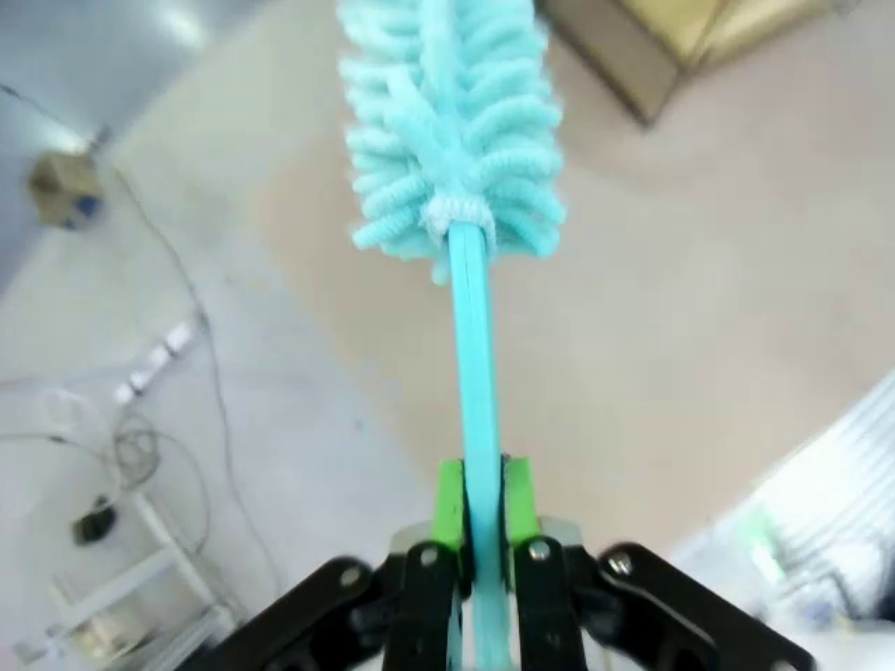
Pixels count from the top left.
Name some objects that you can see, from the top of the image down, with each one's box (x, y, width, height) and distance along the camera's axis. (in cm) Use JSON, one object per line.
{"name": "small brown box", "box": [28, 151, 74, 77], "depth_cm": 137.1}
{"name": "white power strip", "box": [113, 317, 90, 90], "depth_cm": 150.6}
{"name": "white metal frame", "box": [21, 492, 218, 179], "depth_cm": 143.0}

